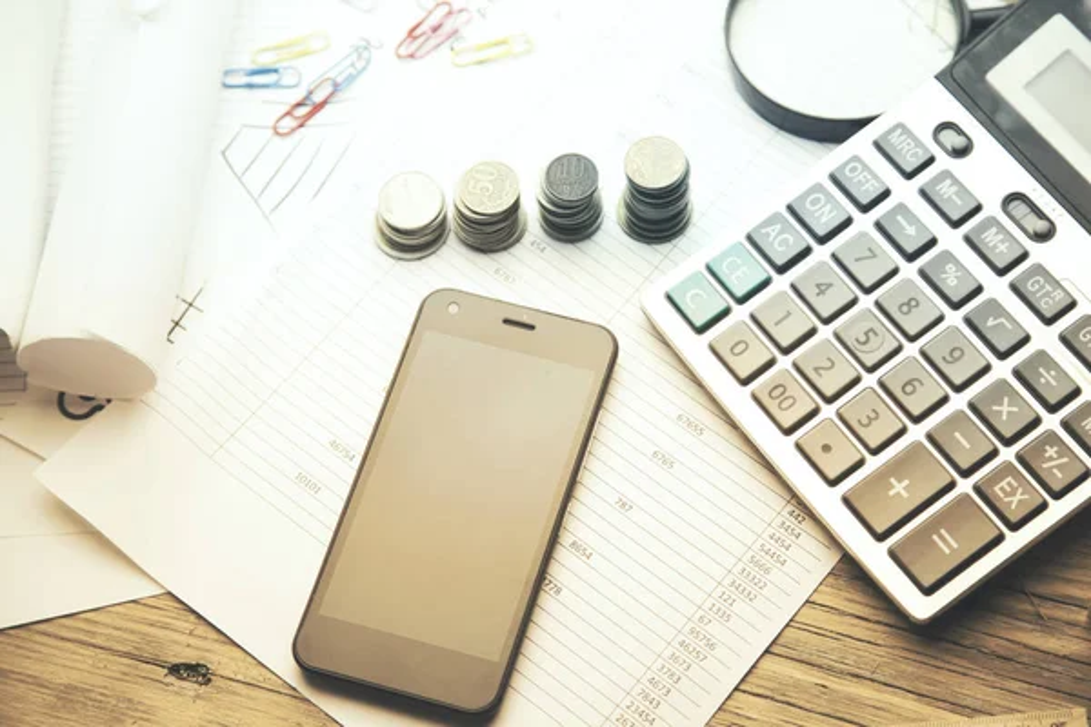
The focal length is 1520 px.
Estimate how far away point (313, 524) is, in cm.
51.7
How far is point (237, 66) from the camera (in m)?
0.588
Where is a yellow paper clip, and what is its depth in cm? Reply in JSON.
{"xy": [291, 49], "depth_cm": 58.8}
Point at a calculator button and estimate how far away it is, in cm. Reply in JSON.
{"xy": [946, 544], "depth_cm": 47.7}
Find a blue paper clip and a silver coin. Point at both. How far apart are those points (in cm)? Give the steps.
Blue paper clip: pixel (262, 77), depth ≈ 58.5 cm
Silver coin: pixel (411, 202), depth ≈ 54.1 cm
Gap in the image plane ≈ 8.1 cm
Depth gap = 58.5 − 54.1 = 4.4 cm
Straight-line distance = √(gap in the image plane² + depth gap²) = √(8.1² + 4.4²) = 9.2 cm
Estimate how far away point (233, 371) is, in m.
0.539
